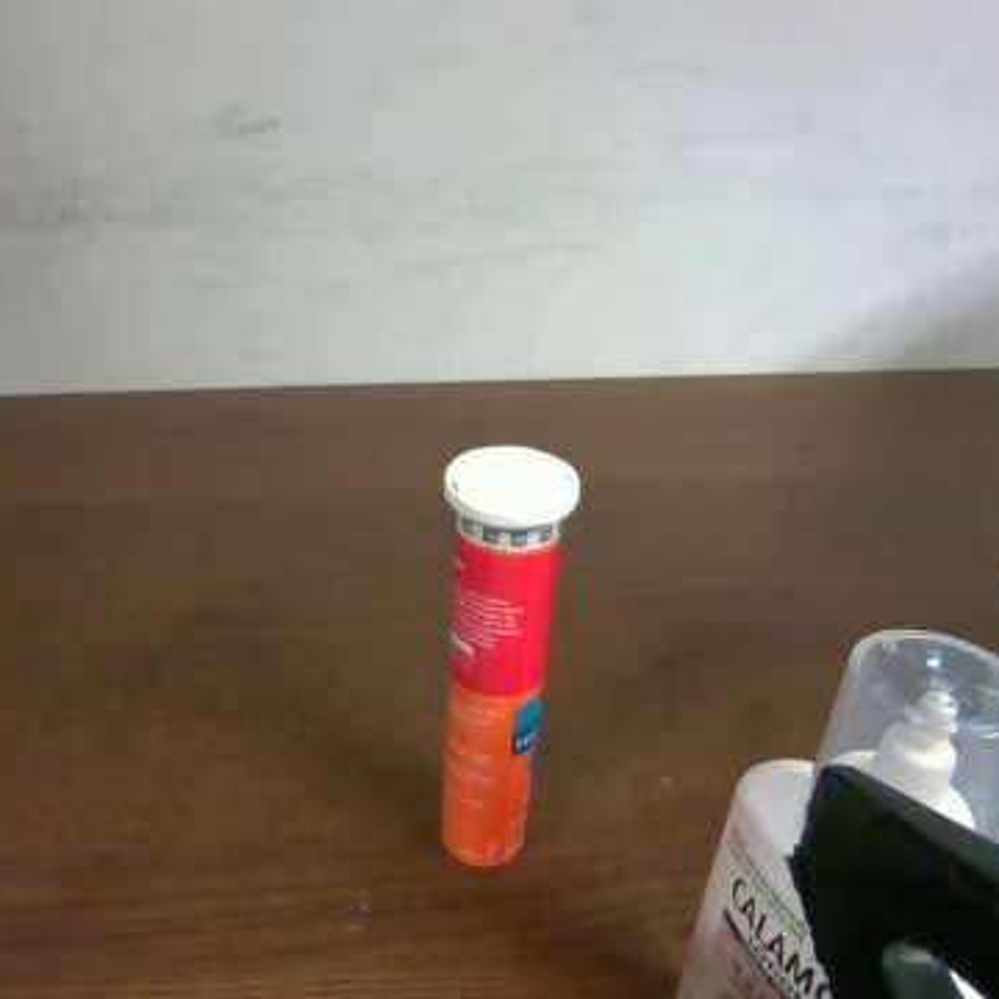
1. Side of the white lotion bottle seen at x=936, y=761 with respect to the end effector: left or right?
right
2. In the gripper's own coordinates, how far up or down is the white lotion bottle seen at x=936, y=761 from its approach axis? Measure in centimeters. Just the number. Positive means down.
4.7
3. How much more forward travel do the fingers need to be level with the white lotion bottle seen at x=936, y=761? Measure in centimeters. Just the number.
6.1
